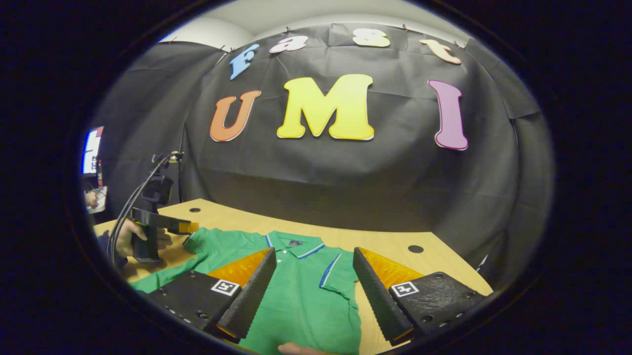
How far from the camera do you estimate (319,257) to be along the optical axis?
1.212 feet

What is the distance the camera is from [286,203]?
0.58m

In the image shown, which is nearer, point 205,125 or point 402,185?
point 402,185

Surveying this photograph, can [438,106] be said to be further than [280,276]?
Yes

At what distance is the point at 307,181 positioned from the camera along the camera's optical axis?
54.3cm

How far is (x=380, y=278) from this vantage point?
3.28 inches

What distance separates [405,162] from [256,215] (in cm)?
61.1

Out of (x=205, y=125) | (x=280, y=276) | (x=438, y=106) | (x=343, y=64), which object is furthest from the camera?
(x=205, y=125)

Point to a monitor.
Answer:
(92, 150)

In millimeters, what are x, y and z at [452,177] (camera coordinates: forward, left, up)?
(408, -479, 20)

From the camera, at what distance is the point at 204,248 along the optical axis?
30.1cm

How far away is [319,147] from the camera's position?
0.53 meters

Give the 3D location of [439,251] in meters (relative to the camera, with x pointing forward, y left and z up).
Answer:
(0.347, -0.397, -0.257)

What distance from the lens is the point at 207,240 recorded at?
343 mm

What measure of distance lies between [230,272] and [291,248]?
0.33 m

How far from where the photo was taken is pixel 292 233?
504 millimetres

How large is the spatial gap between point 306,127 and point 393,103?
0.33 metres

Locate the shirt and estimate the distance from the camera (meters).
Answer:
[301, 301], 0.212 meters

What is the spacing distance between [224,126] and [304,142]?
0.45m
